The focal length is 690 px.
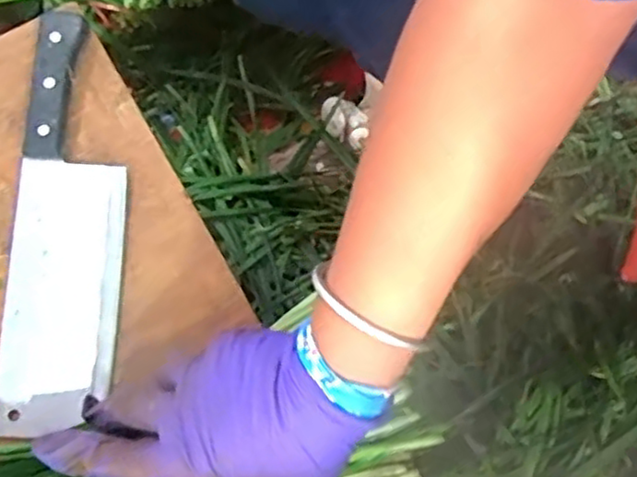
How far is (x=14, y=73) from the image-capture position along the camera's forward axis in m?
0.488

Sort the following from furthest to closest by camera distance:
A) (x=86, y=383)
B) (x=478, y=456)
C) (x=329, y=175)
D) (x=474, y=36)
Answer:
(x=329, y=175) > (x=478, y=456) > (x=86, y=383) > (x=474, y=36)

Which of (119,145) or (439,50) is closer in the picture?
(439,50)

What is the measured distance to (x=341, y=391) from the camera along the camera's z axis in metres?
0.303

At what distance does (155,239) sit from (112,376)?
9.0 cm

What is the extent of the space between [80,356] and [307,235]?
24.6cm

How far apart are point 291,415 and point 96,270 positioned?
193mm

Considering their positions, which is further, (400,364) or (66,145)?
(66,145)

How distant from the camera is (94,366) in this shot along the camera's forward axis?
0.433 metres

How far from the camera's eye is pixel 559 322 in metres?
0.568

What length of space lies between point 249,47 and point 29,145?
0.339 meters

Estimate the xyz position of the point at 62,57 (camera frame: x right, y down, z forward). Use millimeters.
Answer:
(-170, -120, 462)

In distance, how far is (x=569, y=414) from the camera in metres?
0.555

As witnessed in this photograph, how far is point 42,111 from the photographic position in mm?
456

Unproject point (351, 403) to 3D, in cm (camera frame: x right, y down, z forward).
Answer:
(1.5, 7.4, 30.5)

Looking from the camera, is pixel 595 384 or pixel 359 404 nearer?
pixel 359 404

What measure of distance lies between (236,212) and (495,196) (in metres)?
0.387

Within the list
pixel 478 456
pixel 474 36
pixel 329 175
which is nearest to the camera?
pixel 474 36

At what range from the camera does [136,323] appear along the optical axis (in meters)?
0.441

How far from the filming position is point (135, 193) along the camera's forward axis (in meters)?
0.456

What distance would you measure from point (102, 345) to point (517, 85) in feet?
1.000

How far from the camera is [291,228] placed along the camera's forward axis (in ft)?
2.036

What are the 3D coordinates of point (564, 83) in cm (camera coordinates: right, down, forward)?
(9.3, -5.9, 26.0)
